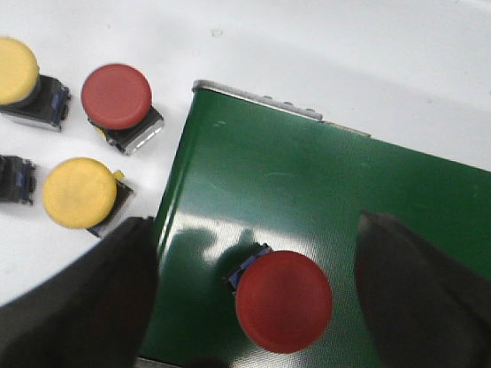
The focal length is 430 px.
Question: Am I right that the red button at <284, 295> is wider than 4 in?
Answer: No.

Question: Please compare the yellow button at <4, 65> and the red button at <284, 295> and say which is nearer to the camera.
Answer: The red button.

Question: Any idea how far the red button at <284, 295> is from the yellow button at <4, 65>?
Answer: About 19.5 cm.

